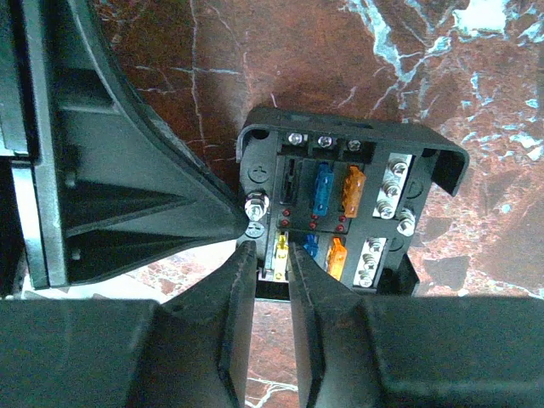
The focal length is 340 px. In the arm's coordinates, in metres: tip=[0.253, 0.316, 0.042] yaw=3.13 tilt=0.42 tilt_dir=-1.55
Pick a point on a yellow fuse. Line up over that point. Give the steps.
Yellow fuse: pixel (280, 246)
Going straight down, the gripper lands at: (262, 240)
Offset right in the picture ≈ 0.008 m
Offset up in the picture ≈ -0.002 m
Picture right, in the arm's axes = (cos(yaw), sin(yaw)) = (cos(3.13), sin(3.13)) = (-1.000, 0.012)
Picture up, in the arm's axes = (-sin(yaw), cos(yaw)) = (-0.012, -1.000)
Move = offset right * picture right + offset up * picture up = 0.008 * (-1.000, 0.012) + (-0.002) * (-0.012, -1.000) = (-0.008, 0.002) m
Target = tip + move = (0.253, 0.316) + (-0.008, 0.002) = (0.245, 0.318) m
Distance to move = sqrt((-0.008)^2 + 0.002^2) = 0.008 m
Lined up to begin with (within 0.02 m)? 0.008 < 0.02, so yes
